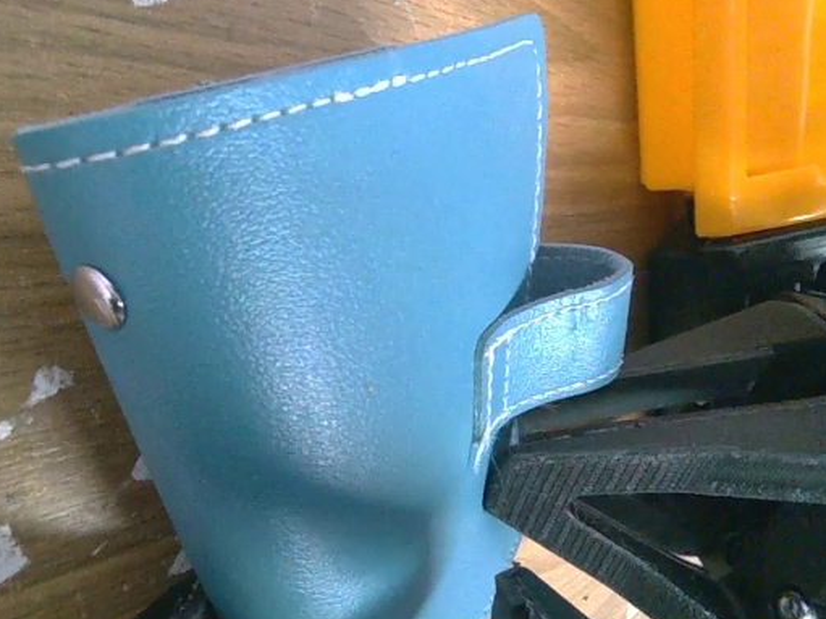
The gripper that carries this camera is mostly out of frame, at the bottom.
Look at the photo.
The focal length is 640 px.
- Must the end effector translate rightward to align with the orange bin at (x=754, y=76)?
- yes
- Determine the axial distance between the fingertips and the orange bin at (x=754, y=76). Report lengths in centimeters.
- 9.5 cm
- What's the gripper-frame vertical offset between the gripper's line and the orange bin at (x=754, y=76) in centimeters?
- up by 7.4 cm
